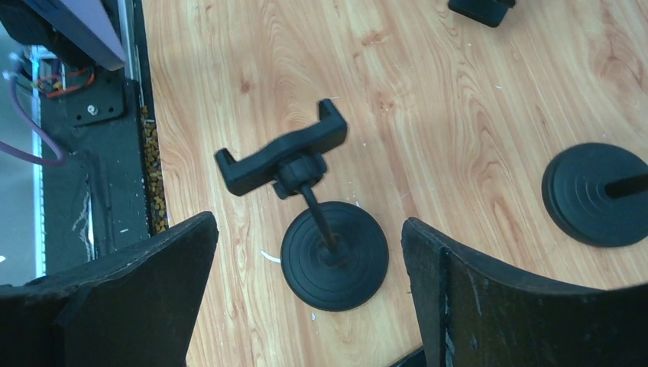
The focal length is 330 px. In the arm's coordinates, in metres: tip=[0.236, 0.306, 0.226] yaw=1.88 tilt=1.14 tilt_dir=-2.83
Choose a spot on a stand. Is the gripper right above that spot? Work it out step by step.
Stand: at (594, 180)
Where the gripper would land: (318, 248)
Offset right in the picture ≈ 0.285 m
Offset up in the picture ≈ 0.067 m
Picture right, in the arm's axes = (cos(yaw), sin(yaw)) = (cos(1.88), sin(1.88)) = (-0.304, 0.953)
Picture up, in the arm's axes = (-sin(yaw), cos(yaw)) = (-0.953, -0.304)
Move = offset right * picture right + offset up * picture up = 0.285 * (-0.304, 0.953) + 0.067 * (-0.953, -0.304) = (-0.150, 0.251) m
New position = tip + move = (0.236, 0.306) + (-0.150, 0.251) = (0.086, 0.557) m
Distance to move = sqrt((-0.150)^2 + 0.251^2) = 0.292 m
Lined up (within 0.02 m)? 0.292 >= 0.02, so no
